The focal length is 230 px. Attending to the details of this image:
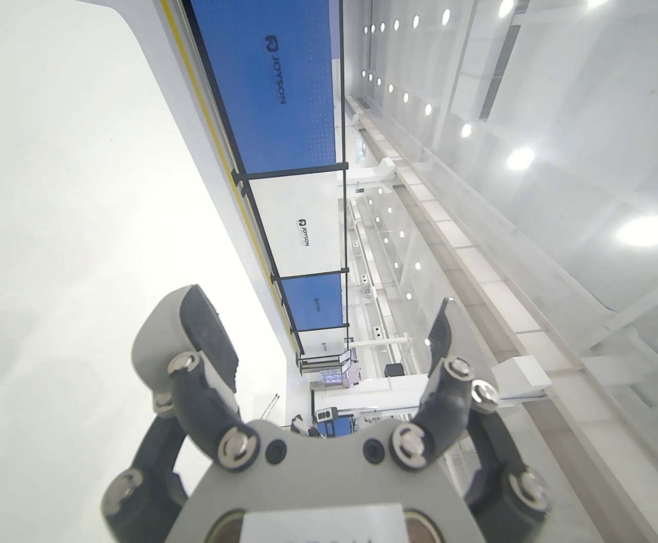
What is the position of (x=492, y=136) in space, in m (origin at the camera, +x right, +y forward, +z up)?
(2.943, 3.984, 2.464)

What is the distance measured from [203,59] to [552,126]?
428.9 cm

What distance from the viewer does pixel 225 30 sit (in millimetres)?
1340

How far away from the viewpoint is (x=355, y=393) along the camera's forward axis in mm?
3679

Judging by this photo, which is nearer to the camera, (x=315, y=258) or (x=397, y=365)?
(x=315, y=258)

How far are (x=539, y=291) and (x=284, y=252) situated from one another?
4040mm

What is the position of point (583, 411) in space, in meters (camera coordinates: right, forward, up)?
(3.140, 2.750, -1.606)

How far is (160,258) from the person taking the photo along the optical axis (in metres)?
0.27

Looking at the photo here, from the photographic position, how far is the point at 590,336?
3.05m

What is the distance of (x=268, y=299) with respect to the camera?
2430mm

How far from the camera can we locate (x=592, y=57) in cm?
265.7

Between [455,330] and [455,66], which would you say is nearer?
[455,330]

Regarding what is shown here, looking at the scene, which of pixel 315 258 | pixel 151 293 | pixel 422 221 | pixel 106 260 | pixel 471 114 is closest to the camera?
pixel 106 260

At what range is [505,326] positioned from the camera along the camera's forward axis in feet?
12.18

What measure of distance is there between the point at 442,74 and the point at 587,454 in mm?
6612

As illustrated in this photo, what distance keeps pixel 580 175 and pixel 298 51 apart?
12.272 ft

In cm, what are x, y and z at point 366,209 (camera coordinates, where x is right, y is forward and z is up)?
(133.5, 689.7, 206.4)

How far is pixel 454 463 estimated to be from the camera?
3.81 metres

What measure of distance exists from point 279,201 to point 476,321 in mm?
4230

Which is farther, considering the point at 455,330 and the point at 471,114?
the point at 471,114

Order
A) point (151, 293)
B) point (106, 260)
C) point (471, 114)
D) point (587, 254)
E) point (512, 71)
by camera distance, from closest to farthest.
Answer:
1. point (106, 260)
2. point (151, 293)
3. point (587, 254)
4. point (512, 71)
5. point (471, 114)

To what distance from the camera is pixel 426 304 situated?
507.8 cm

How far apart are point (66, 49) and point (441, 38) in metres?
6.91
